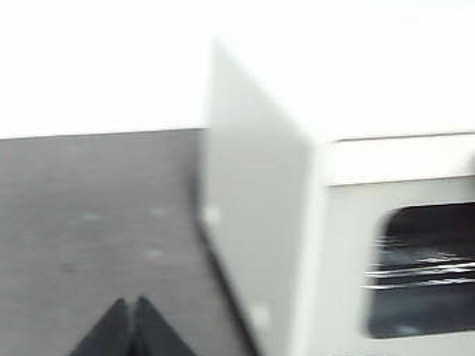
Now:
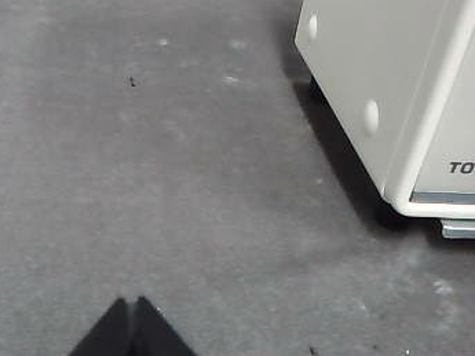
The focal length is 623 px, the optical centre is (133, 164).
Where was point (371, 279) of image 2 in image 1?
out of view
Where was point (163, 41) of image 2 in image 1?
[92, 216]
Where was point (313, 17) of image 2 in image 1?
[213, 206]
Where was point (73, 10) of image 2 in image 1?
[11, 189]
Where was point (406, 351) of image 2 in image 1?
out of view
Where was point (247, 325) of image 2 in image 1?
out of view
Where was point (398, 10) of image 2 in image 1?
[268, 238]
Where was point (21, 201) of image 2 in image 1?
out of view
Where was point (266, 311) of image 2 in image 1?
out of view
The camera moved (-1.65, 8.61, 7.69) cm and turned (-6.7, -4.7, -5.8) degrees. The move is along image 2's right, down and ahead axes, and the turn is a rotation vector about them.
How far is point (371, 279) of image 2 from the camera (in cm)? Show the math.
Match in image 1: out of view, so can't triangulate
Estimated depth: about 30.8 cm
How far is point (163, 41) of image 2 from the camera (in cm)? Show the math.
Match in image 1: (92, 216)
Lens distortion: small
Without the rotation = (92, 216) rotated by (6.7, 4.7, 5.8) degrees = (142, 141)
Parallax in y = 141 - 41 = 100 px
Pixels from centre = 141 - 164 = -23 px
Depth = (focal length * move down - pixels from centre * move ahead) / parallax = (623 * 8.61 - (-23) * 7.69) / 100 = (5364.03 - (-176.87)) / 100 = 5540.9 / 100 = 55.4 cm
